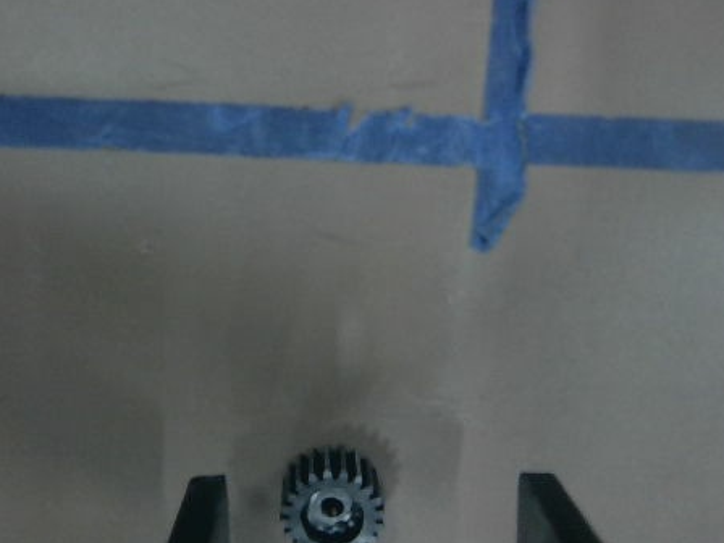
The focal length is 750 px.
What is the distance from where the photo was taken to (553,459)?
16.8 centimetres

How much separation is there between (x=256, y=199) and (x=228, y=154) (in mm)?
10

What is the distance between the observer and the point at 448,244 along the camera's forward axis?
0.153 m

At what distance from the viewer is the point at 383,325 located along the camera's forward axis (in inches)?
6.18

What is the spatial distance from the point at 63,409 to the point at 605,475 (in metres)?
0.118

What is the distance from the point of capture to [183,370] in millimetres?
157

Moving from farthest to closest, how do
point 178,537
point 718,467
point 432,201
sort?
point 718,467, point 432,201, point 178,537

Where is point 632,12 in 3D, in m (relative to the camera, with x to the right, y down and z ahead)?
(0.051, -0.049, 0.143)

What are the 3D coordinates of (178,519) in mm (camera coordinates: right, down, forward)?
(-33, 44, 134)

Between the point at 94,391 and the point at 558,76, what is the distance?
0.374ft

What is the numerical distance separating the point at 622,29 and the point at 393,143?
1.88 inches

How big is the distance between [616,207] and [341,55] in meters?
0.063

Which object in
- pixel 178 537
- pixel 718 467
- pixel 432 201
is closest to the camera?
pixel 178 537

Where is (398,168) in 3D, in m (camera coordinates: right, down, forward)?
(0.007, -0.020, 0.148)

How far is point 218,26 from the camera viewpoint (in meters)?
0.138

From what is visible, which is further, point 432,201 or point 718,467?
point 718,467

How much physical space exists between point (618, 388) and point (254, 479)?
3.17 inches

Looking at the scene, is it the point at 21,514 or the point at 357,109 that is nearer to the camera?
the point at 357,109

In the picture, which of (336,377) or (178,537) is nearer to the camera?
(178,537)

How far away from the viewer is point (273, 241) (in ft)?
0.493

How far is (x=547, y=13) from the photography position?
0.142 metres

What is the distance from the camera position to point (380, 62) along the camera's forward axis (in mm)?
142

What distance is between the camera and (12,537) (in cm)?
16.6
